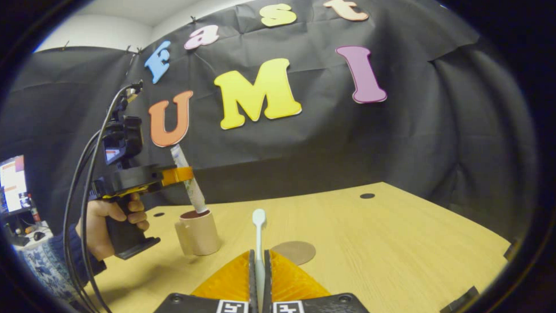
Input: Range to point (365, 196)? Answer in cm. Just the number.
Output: 56.5
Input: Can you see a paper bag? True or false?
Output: False.
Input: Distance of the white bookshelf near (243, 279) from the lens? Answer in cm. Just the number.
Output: Not in this picture.
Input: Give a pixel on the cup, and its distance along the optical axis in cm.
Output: (198, 236), 30.9 cm
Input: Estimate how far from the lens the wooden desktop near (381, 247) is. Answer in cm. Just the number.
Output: 25.5
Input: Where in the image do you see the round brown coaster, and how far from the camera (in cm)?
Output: (293, 252), 30.4 cm
